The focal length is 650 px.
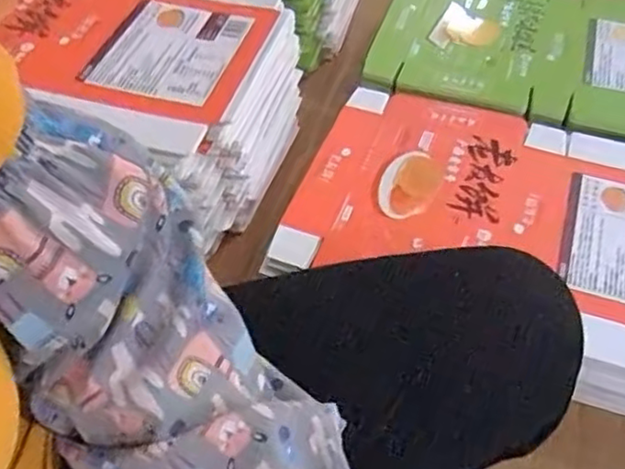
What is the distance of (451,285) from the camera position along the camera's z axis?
448 millimetres

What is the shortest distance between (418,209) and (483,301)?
10.32 inches

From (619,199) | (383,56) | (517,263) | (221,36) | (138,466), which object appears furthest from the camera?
(383,56)

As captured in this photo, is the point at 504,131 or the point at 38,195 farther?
the point at 504,131

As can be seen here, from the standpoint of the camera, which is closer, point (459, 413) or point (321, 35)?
point (459, 413)

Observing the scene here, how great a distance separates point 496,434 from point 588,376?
0.643 ft

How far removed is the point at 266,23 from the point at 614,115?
0.447 m

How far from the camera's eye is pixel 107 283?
278mm

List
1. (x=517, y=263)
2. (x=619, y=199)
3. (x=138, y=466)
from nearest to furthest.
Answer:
(x=138, y=466)
(x=517, y=263)
(x=619, y=199)

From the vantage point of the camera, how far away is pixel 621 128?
776mm

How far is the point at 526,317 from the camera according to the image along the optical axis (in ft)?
1.433

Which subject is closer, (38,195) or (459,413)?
(38,195)

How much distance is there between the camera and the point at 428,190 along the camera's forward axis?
0.706 metres

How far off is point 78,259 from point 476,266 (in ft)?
0.897

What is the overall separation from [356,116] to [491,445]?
0.462 meters

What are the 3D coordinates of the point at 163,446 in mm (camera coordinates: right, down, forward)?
(-67, 96, 311)

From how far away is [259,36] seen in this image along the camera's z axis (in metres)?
0.757

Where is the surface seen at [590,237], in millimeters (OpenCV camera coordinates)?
(284, 3, 648)

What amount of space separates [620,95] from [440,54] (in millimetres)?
250

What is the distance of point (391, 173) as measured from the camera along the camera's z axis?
73.0cm

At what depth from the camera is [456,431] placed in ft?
1.484

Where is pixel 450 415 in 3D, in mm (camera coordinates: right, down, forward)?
(95, 123, 454)

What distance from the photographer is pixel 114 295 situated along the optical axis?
284 millimetres
